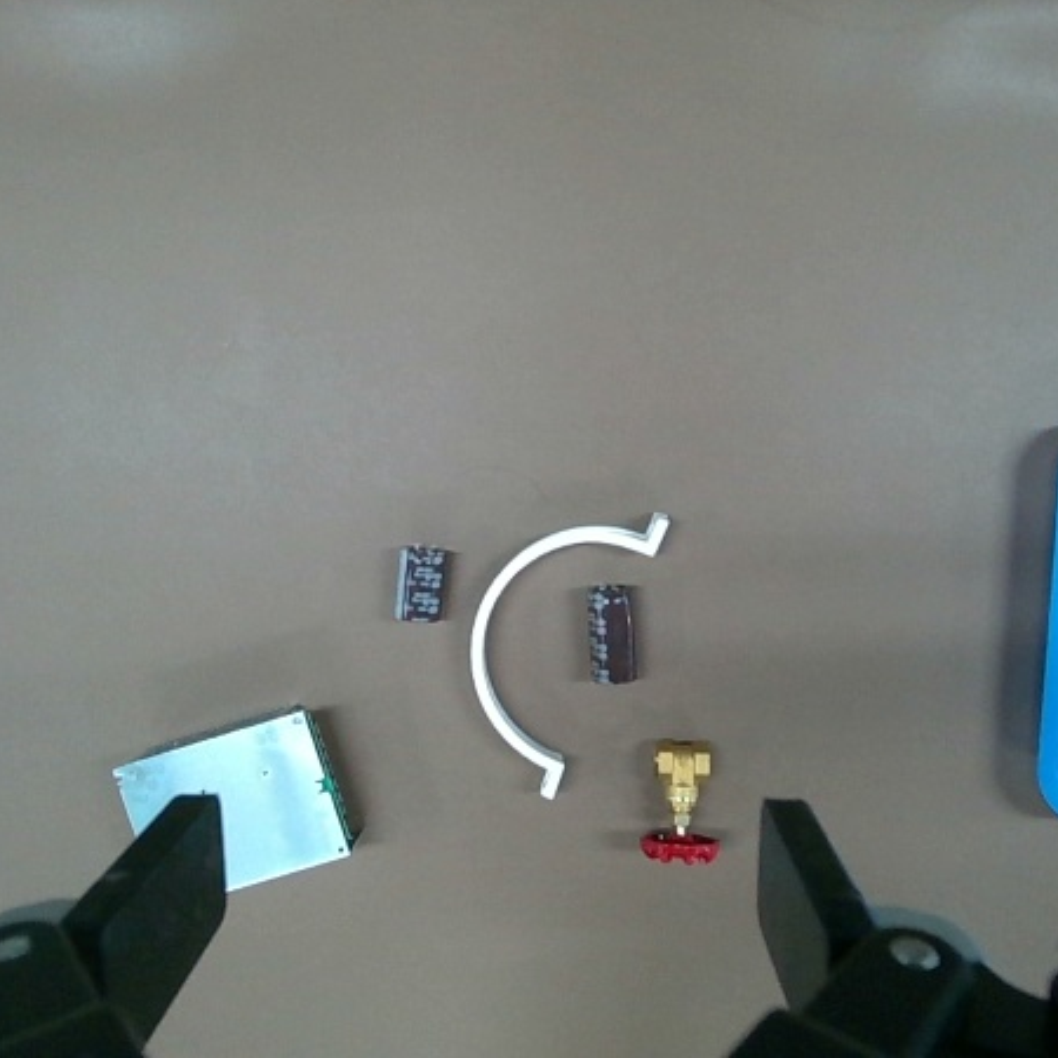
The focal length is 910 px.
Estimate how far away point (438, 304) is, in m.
0.607
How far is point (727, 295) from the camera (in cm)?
60.5
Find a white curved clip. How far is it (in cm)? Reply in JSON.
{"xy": [591, 534], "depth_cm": 58.8}
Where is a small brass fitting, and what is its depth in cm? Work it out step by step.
Pixel: (685, 762)
Opposite edges: (682, 741), (682, 833)
Size in pixels = 833 − 741 = 92 px
Actual size ≈ 5.8 cm
Distance from the camera = focal length × actual size / size in pixels = 910 × 5.8 / 92 = 57.4 cm
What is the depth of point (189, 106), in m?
0.604
